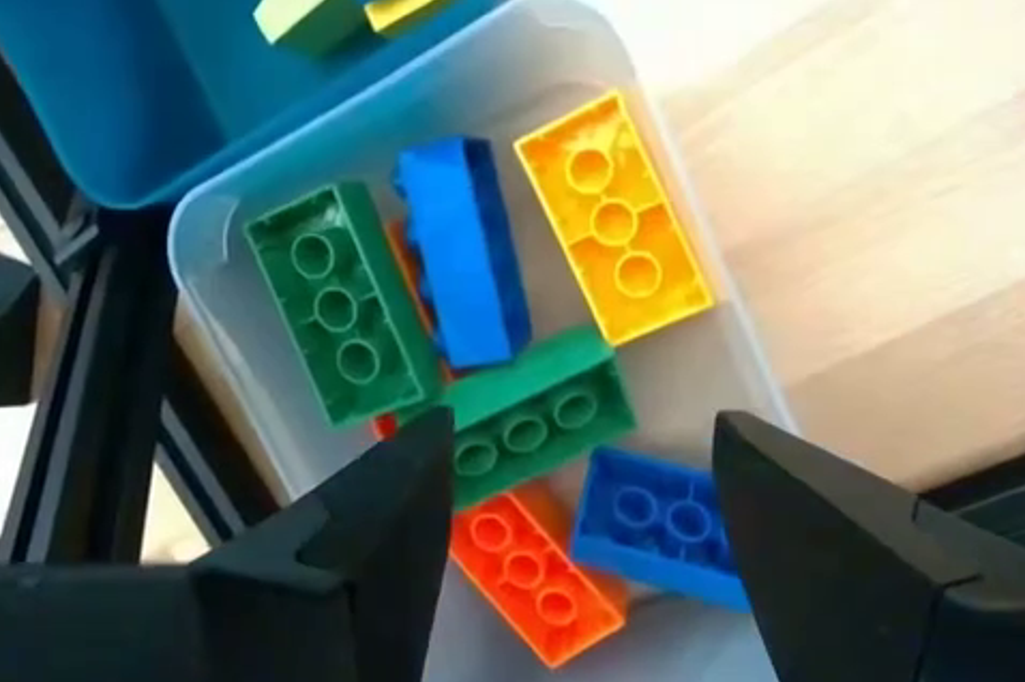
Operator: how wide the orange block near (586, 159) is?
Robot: 3.0 centimeters.
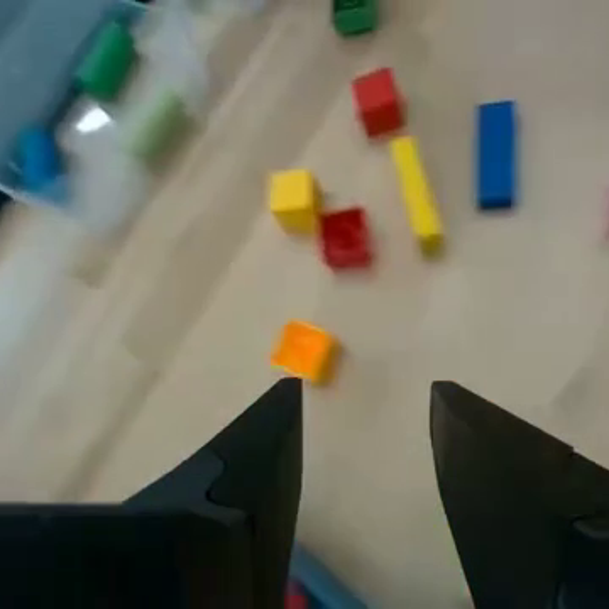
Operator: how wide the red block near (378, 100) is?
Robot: 2.9 centimeters.
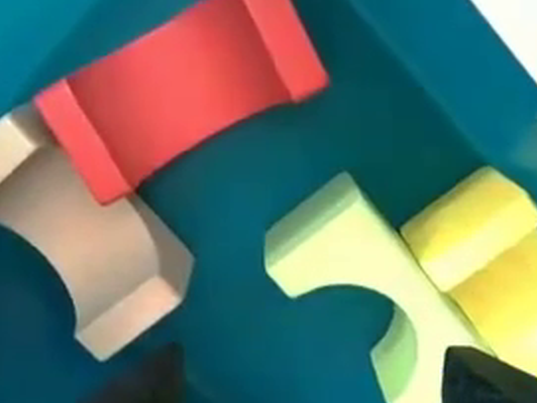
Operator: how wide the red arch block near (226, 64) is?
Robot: 2.7 centimeters.
